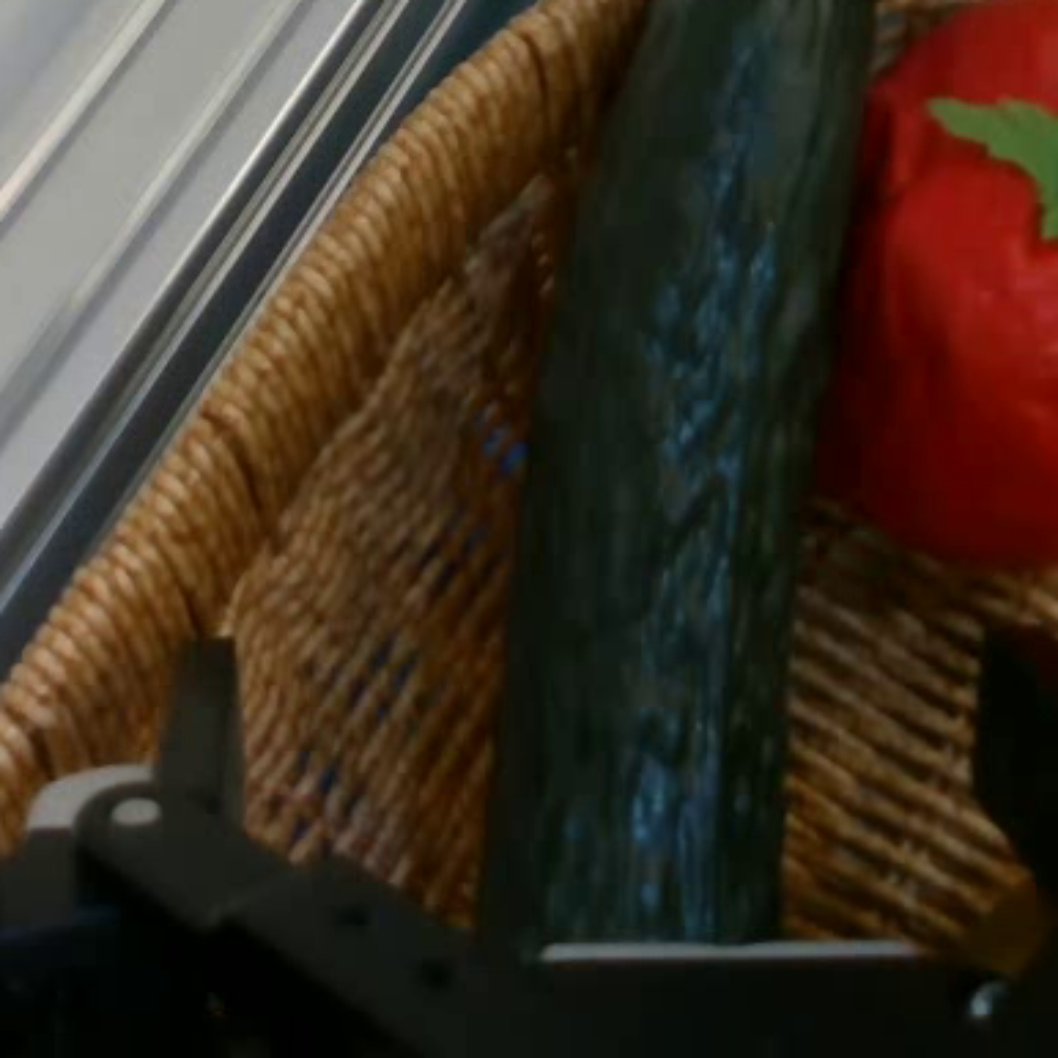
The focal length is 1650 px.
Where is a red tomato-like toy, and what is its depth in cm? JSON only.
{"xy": [993, 434], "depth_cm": 20.4}
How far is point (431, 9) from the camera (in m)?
0.42
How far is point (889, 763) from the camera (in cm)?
24.3
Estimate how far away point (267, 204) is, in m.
0.38
